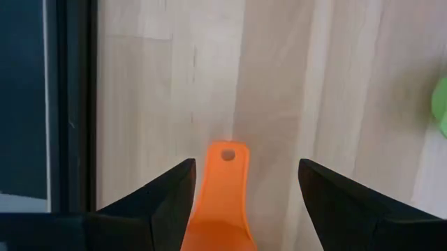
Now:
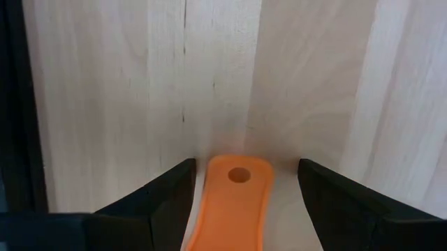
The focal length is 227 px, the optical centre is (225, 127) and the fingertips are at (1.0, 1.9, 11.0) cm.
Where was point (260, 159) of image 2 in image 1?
[242, 144]
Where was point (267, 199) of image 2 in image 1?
[246, 174]
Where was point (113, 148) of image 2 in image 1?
[145, 140]
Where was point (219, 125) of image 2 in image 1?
[215, 123]
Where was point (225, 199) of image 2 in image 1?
[219, 171]
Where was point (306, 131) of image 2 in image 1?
[271, 127]
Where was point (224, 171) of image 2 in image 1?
[218, 152]
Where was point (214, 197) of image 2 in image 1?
[211, 172]
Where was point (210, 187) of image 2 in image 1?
[209, 165]
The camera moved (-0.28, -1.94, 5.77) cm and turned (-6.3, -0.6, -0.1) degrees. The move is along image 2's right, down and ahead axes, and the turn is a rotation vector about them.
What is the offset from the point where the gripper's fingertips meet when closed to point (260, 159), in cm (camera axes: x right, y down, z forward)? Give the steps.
Match in image 1: (242, 144)
Lens distortion: small
Without the rotation = (242, 144) rotated by (6.3, 0.6, 0.1) degrees = (244, 119)
Disparity in y = 119 - 159 = -40 px
Pixels from centre = 119 - 127 = -8 px
Depth = (focal length * move down - pixels from centre * move ahead) / disparity = (227 * (-1.94) - (-8) * 5.77) / (-40) = (-440.38 - (-46.16)) / (-40) = -394.22 / (-40) = 9.9 cm
Right of the camera = (x - centre x) * depth / focal length = (260 - 225) * 9.9 / 227 = 1.5 cm
Down from the camera = (y - centre y) * depth / focal length = (159 - 127) * 9.9 / 227 = 1.4 cm
Offset = (right, down, depth) - fingertips = (1.5, 1.4, 9.9) - (1.0, 1.9, 11.0) = (0.5, -0.5, -1.1) cm
Between the fingers? yes
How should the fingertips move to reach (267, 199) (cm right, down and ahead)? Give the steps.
Match in image 1: (246, 174)
Lens distortion: small
Without the rotation = (246, 174) rotated by (6.3, 0.6, 0.1) degrees = (248, 149)
Disparity in y = 149 - 199 = -50 px
Pixels from centre = 149 - 127 = 22 px
Depth = (focal length * move down - pixels from centre * move ahead) / disparity = (227 * (-1.94) - 22 * 5.77) / (-50) = (-440.38 - 126.94) / (-50) = -567.32 / (-50) = 11.3 cm
Right of the camera = (x - centre x) * depth / focal length = (267 - 225) * 11.3 / 227 = 2.1 cm
Down from the camera = (y - centre y) * depth / focal length = (199 - 127) * 11.3 / 227 = 3.6 cm
Offset = (right, down, depth) - fingertips = (2.1, 3.6, 11.3) - (1.0, 1.9, 11.0) = (1.1, 1.7, 0.3) cm
Between the fingers? maybe
